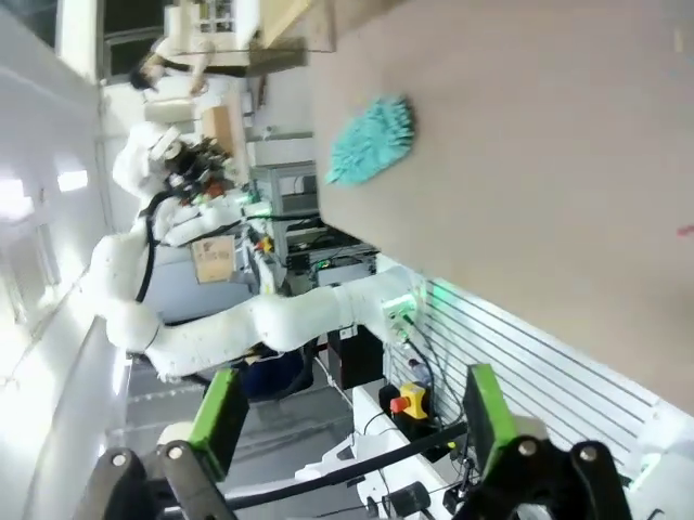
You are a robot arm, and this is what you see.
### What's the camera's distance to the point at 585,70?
roughly 30.1 centimetres

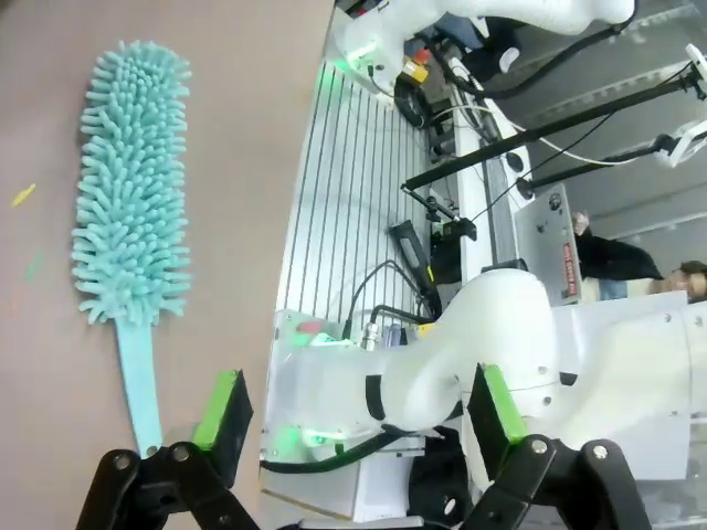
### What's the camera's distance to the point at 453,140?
roughly 100.3 centimetres

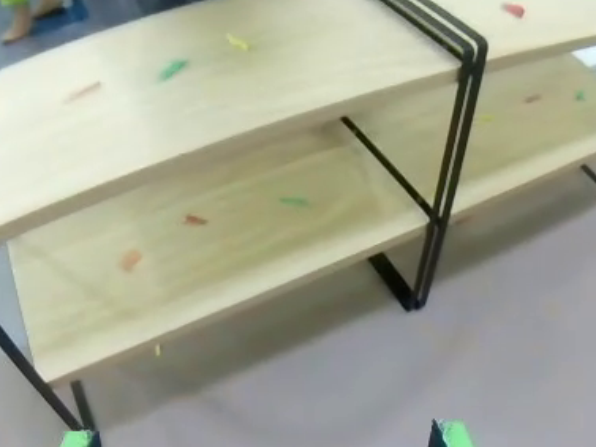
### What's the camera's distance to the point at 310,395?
roughly 61.4 centimetres

